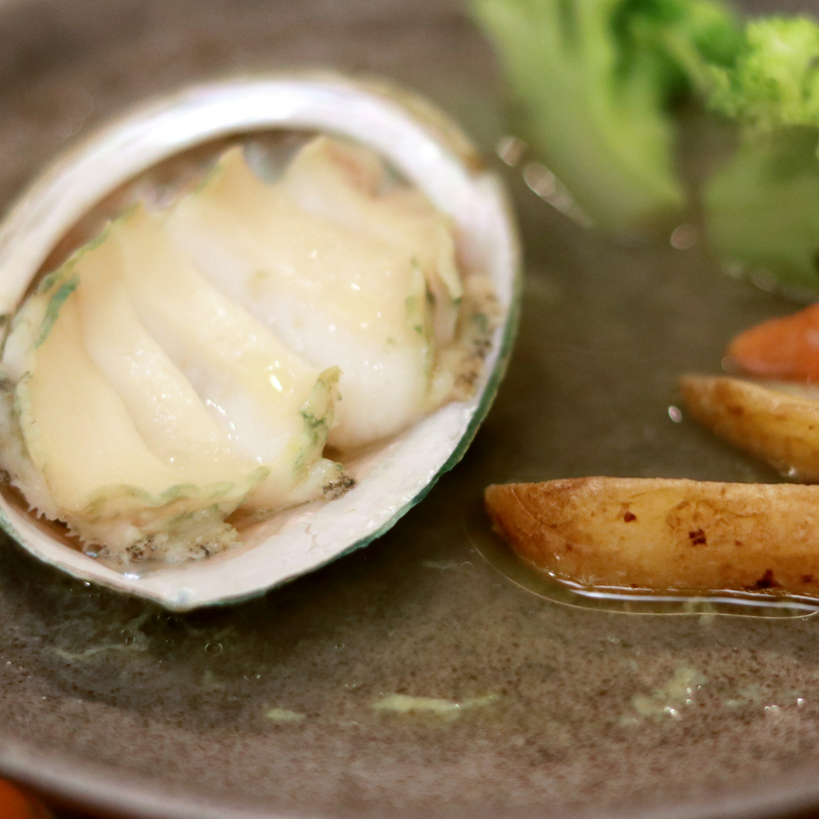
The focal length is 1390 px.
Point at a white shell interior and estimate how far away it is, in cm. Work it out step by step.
Position in the image: (155, 144)
Opposite edges: (13, 536), (443, 119)
Apparent span = sqrt((443 - 13)^2 + (536 - 119)^2) = 599 px
Physical span ≈ 8.4 cm
Distance from the camera = focal length * physical span / apparent span = 1390 * 8.4 / 599 = 19.5 cm
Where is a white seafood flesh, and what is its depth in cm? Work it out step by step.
Position in the image: (234, 351)
Opposite edges: (4, 468), (452, 238)
Apparent span = sqrt((452 - 4)^2 + (468 - 238)^2) = 504 px
Physical span ≈ 6.5 cm
Distance from the camera = focal length * physical span / apparent span = 1390 * 6.5 / 504 = 17.9 cm
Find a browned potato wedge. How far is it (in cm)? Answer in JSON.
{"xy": [786, 536], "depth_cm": 16.6}
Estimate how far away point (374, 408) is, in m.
0.178
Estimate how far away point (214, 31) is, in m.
0.253
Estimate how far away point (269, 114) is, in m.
0.213
